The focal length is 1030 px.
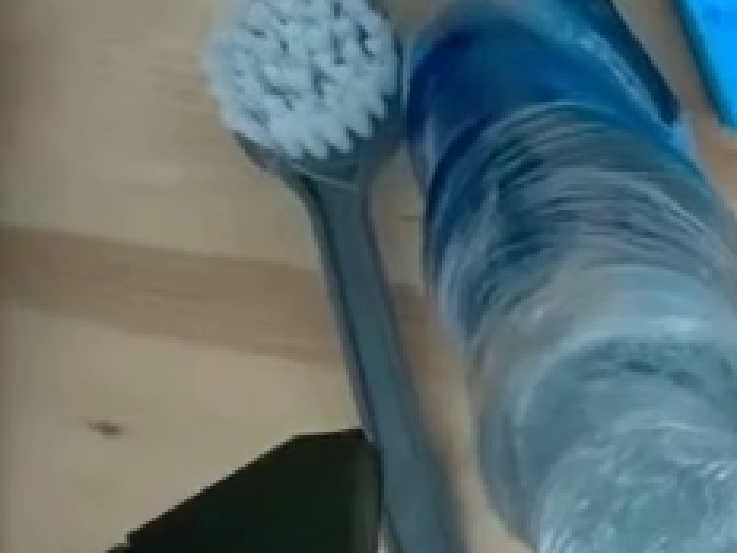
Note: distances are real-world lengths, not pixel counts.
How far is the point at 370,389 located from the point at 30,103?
104 mm

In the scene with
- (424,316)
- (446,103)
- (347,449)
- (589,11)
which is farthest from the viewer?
(424,316)

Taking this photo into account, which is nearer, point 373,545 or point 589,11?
point 373,545

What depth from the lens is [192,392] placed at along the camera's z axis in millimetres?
285

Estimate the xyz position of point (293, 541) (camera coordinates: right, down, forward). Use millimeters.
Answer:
(-5, 21, 84)

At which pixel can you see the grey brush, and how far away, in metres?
[366,316], 0.248 metres

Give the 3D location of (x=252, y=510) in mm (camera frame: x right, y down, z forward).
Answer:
(-9, 18, 84)

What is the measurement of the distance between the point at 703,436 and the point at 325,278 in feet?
0.50

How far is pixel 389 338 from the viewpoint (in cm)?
25.3

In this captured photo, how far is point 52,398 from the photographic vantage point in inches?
11.43

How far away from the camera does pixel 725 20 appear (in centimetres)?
21.2

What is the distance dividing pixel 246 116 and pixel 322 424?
0.10m

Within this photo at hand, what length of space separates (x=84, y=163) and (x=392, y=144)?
0.08 m

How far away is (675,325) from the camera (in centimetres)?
10.8

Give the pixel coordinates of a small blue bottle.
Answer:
[582, 284]

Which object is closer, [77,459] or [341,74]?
[341,74]

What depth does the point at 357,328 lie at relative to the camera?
0.825ft

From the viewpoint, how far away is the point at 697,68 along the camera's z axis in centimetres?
23.0

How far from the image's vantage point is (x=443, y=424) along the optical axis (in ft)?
0.91
